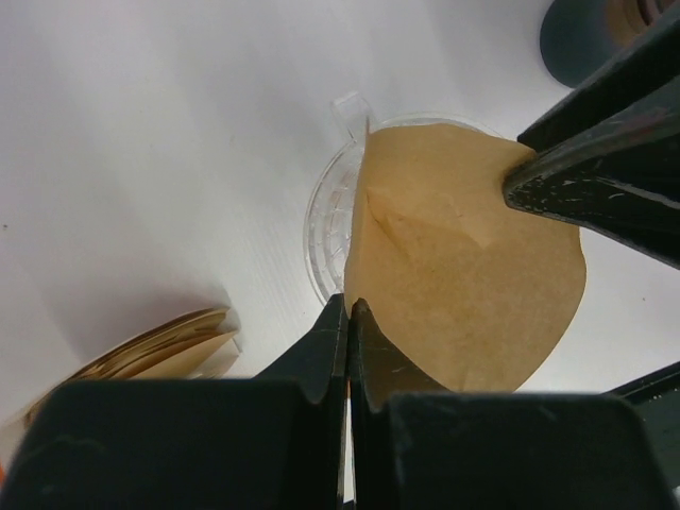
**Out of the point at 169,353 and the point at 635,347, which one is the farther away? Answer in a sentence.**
In terms of distance to the camera, between the point at 169,353 and the point at 635,347 the larger belongs to the point at 635,347.

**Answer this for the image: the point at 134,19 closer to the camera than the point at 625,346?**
Yes.

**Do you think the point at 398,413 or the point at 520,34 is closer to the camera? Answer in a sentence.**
Out of the point at 398,413 and the point at 520,34, closest to the camera is the point at 398,413.

